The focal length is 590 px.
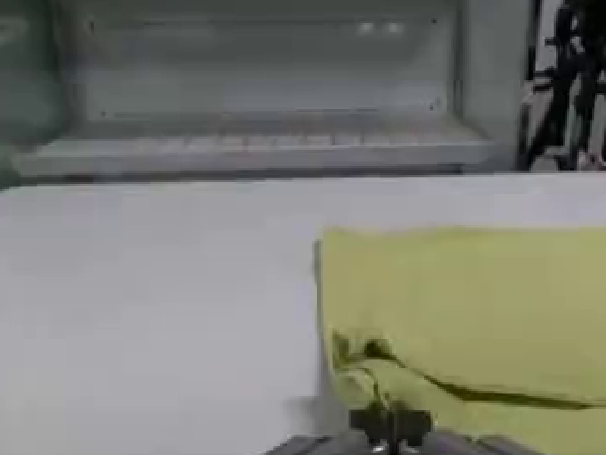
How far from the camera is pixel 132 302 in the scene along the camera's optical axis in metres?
0.41

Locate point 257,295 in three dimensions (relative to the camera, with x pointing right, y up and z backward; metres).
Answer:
(-0.031, -0.048, -0.413)

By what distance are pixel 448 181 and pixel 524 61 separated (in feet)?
1.39

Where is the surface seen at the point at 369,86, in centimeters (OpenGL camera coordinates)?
(16.4, 33.7, -144.0)

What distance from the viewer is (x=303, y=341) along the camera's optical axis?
34.8 cm

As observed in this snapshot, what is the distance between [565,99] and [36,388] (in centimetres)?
125.8

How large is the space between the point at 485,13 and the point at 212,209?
2.738ft

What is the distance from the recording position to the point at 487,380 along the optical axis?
28.7 cm

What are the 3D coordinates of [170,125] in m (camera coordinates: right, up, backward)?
(-0.288, 0.220, -1.345)

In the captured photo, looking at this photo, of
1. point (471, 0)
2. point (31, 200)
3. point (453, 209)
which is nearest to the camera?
point (453, 209)

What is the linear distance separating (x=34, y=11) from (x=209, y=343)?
1.19m

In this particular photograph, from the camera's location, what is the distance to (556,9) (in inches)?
52.51

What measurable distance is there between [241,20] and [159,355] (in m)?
1.19

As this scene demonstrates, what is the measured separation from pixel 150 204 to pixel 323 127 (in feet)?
2.40

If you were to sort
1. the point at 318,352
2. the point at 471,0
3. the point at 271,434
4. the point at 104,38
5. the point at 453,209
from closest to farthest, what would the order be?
the point at 271,434 → the point at 318,352 → the point at 453,209 → the point at 471,0 → the point at 104,38

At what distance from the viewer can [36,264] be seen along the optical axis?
18.84 inches

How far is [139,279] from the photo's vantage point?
0.44 meters

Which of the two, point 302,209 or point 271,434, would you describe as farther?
point 302,209

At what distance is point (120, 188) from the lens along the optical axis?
0.68 m

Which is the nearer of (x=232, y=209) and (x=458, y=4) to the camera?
(x=232, y=209)

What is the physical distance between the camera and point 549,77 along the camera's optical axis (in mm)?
1344

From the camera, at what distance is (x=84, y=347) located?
35.5 centimetres
